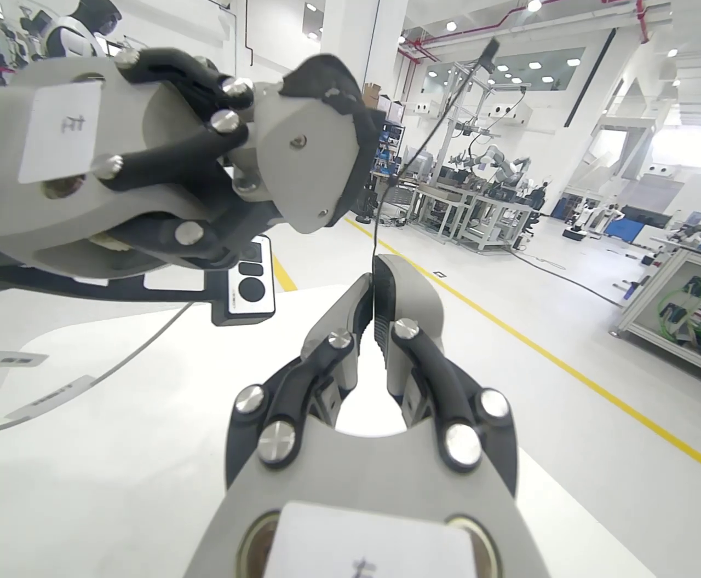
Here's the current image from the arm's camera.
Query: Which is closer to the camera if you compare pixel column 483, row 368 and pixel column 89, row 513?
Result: pixel column 89, row 513
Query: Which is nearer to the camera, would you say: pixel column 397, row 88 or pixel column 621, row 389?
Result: pixel column 621, row 389
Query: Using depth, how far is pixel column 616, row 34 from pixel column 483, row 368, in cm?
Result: 880 centimeters
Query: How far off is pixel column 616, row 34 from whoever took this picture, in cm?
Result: 556 centimeters
